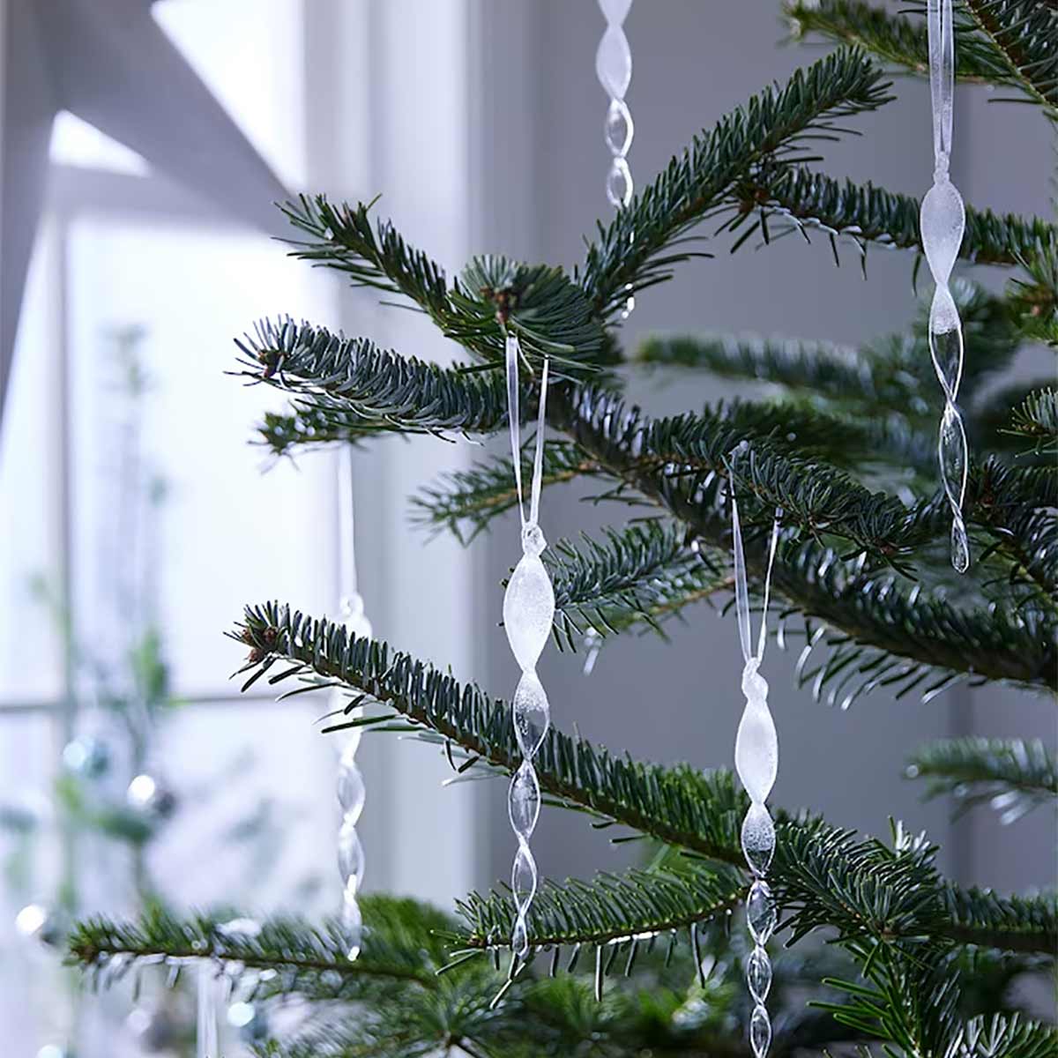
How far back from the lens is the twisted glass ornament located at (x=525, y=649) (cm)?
68.0 cm
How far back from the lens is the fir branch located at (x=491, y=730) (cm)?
75.6 cm
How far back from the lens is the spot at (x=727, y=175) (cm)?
79.6 cm
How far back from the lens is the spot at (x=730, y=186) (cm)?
81.3 cm
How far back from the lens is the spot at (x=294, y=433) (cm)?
87.1 cm
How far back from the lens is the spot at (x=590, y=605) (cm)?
78.8 cm
